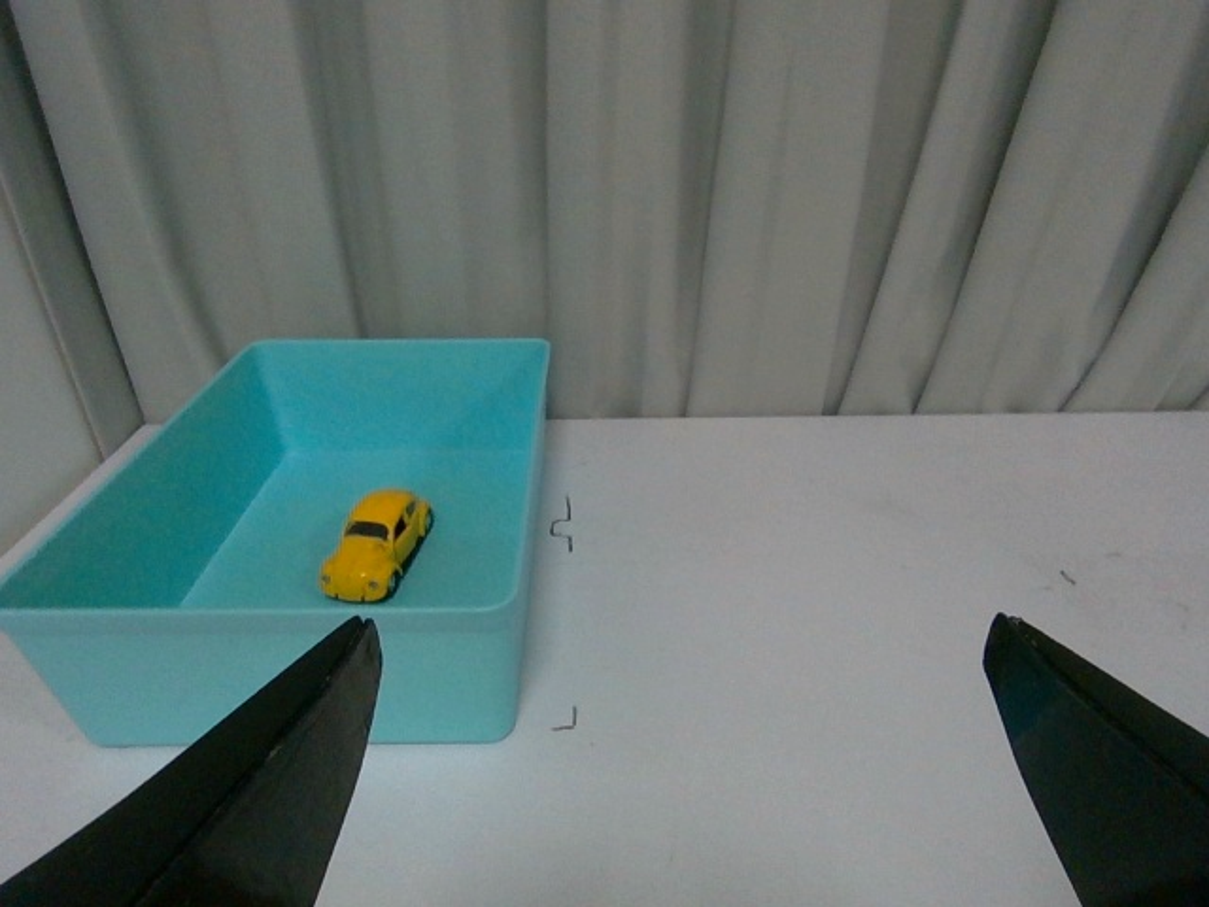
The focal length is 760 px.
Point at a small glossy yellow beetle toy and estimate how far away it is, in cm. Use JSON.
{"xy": [374, 541], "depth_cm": 45.6}
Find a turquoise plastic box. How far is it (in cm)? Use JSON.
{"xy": [456, 662], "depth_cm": 34.0}
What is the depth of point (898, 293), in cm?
60.6
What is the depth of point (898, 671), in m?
0.433
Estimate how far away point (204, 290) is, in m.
0.586
